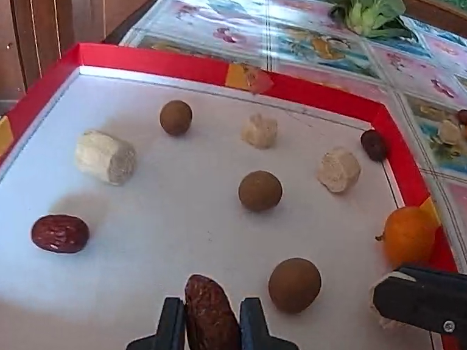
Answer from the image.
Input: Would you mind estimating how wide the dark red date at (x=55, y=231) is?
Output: About 0.018 m
